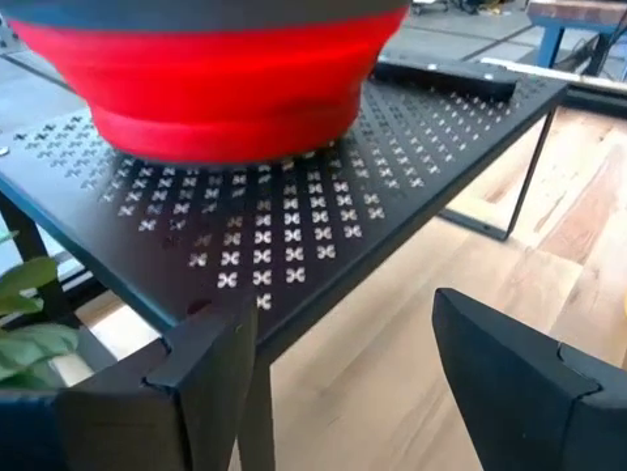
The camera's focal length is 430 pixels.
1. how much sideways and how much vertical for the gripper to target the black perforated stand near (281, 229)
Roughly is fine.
2cm to the left; 0cm up.
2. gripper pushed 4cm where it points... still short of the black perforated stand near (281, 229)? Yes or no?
Yes.
